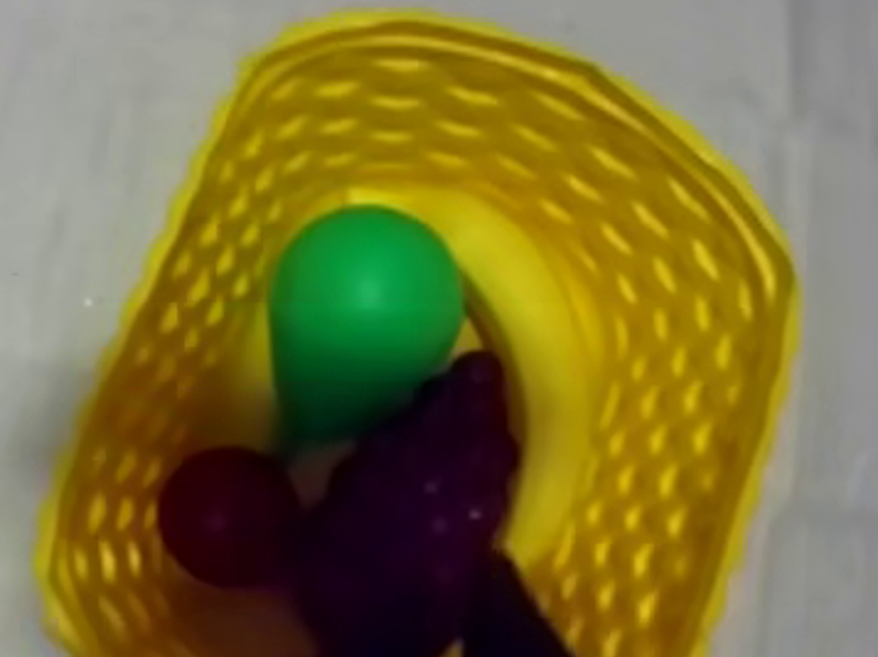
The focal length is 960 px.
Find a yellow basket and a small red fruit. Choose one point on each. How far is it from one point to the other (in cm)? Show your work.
Yellow basket: at (414, 111), depth ≈ 29.5 cm
Small red fruit: at (232, 510), depth ≈ 28.6 cm
Gap in the image plane ≈ 13.7 cm
Depth gap = 29.5 − 28.6 = 0.9 cm
Distance = √(gap in the image plane² + depth gap²) = √(13.7² + 0.9²) = 13.7 cm
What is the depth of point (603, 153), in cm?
30.0
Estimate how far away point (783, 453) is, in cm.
38.2
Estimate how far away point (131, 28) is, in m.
0.341
